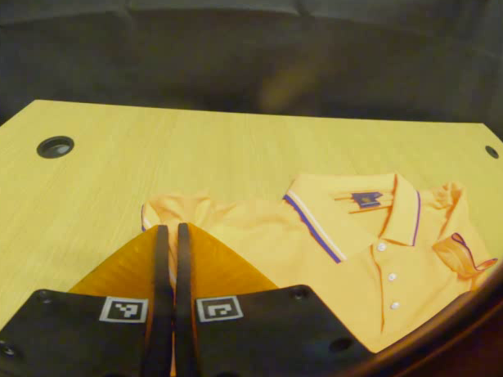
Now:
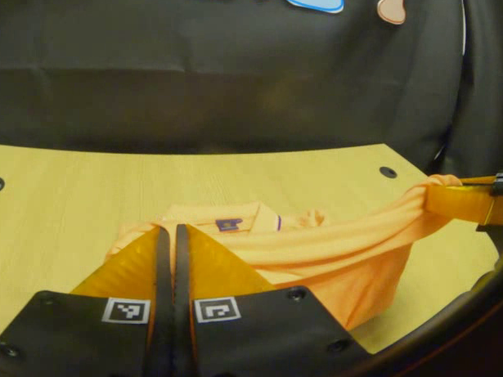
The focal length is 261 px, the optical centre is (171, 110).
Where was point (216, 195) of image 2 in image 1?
[342, 163]
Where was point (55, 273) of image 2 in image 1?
hidden
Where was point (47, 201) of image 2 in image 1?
[127, 163]
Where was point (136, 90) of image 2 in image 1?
[242, 36]
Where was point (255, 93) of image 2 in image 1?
[372, 49]
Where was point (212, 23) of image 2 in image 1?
out of view
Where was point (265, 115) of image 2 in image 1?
[381, 77]
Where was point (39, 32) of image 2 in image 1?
out of view
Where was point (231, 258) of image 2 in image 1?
on the gripper
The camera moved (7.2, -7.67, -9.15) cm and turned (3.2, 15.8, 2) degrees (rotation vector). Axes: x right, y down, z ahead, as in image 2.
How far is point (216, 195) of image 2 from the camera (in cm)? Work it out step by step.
In image 1: (342, 163)
Lens distortion: too large to triangulate
Estimated depth ≈ 43.3 cm
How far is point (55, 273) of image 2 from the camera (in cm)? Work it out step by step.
In image 1: hidden, so can't triangulate
Estimated depth ≈ 24.3 cm
